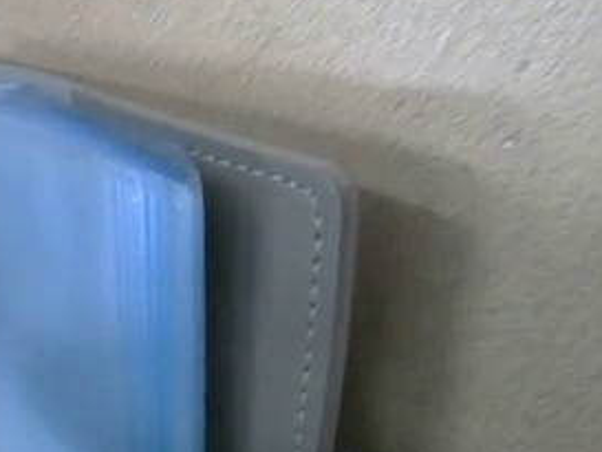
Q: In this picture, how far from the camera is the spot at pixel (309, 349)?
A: About 0.121m from the camera.
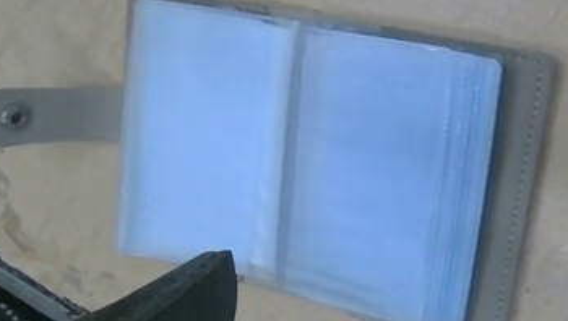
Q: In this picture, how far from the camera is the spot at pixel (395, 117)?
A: About 0.227m from the camera.
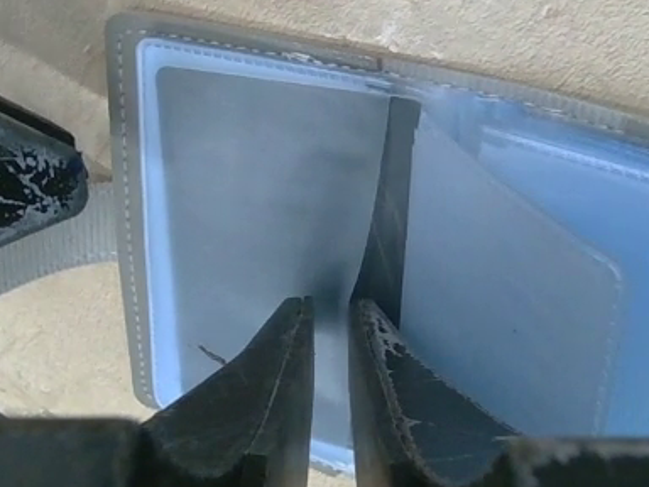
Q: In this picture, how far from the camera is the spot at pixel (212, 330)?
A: About 0.175m from the camera.
